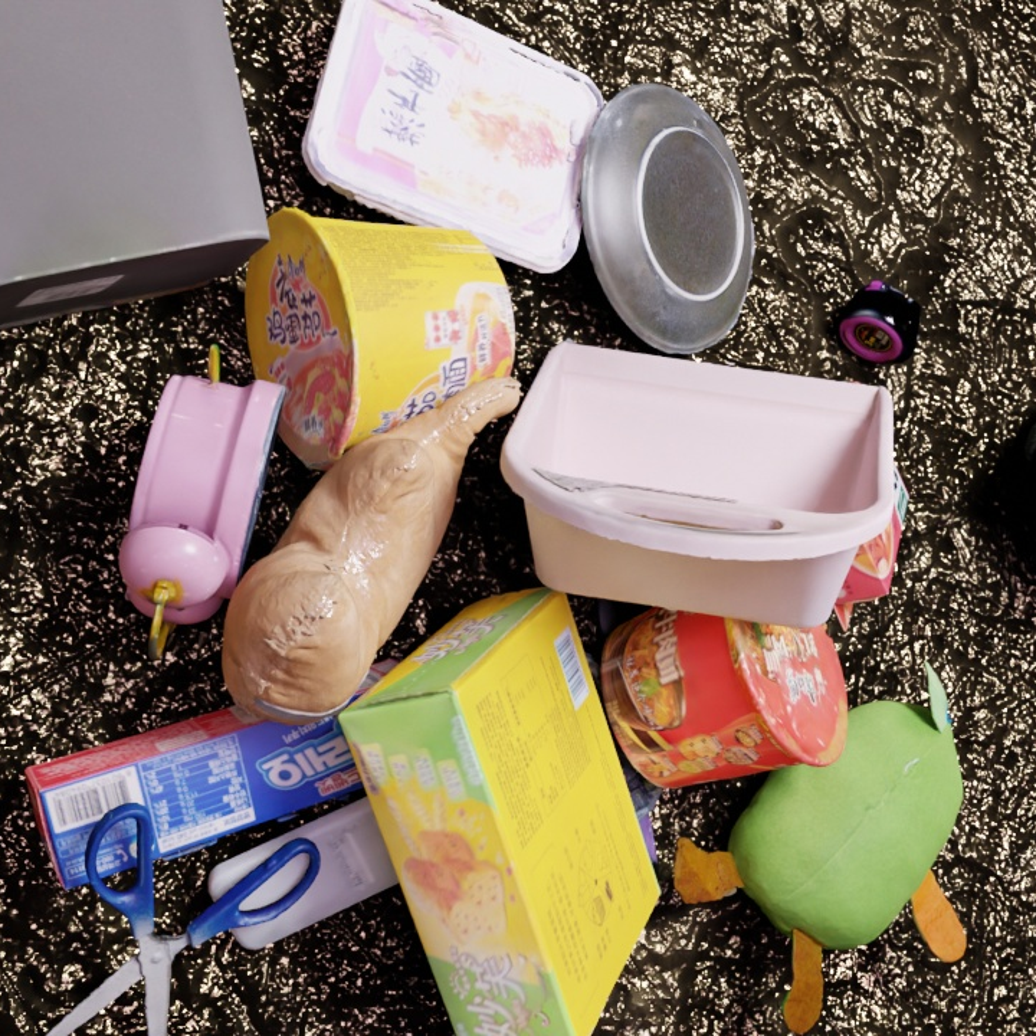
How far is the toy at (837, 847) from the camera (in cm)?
87.8
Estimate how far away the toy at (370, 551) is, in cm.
70.3
